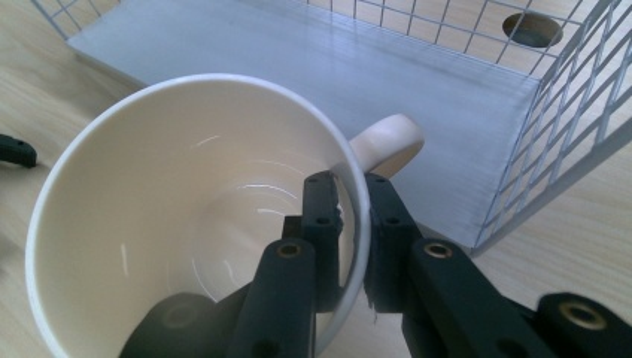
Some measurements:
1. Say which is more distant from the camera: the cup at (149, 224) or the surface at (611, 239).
the surface at (611, 239)
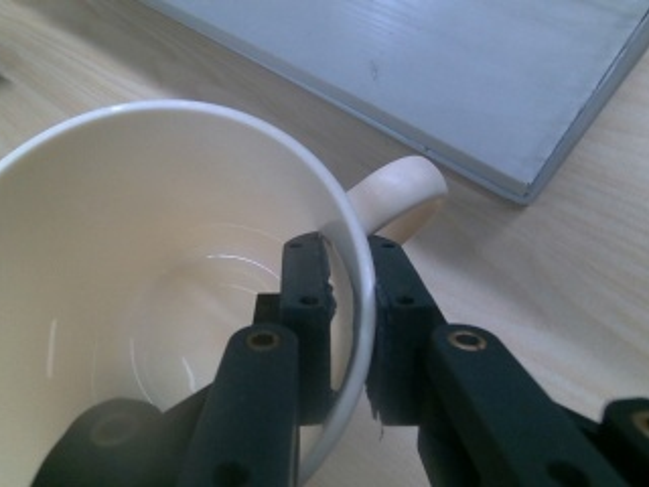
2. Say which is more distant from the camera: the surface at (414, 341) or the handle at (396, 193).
the handle at (396, 193)
